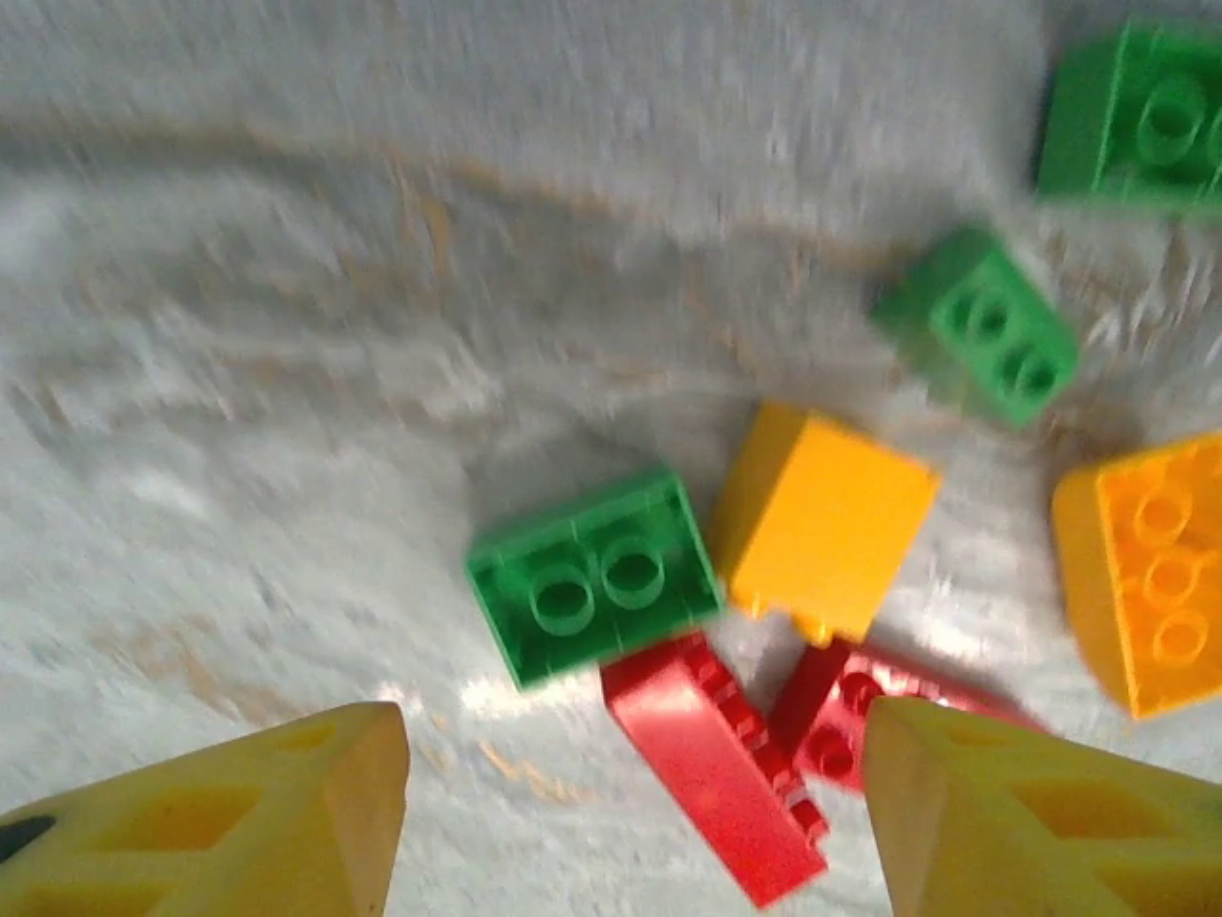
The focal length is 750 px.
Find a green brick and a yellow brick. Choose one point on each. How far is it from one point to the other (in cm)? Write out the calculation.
Green brick: pixel (969, 323), depth ≈ 14.5 cm
Yellow brick: pixel (821, 514), depth ≈ 14.9 cm
Offset across the image ≈ 4.6 cm
Depth offset = 14.9 - 14.5 = 0.4 cm
Straight-line distance = sqrt(offset across the image^2 + depth offset^2) = sqrt(4.6^2 + 0.4^2) = 4.6 cm
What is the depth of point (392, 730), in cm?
8.8
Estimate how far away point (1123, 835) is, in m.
0.066
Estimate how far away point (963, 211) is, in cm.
17.1
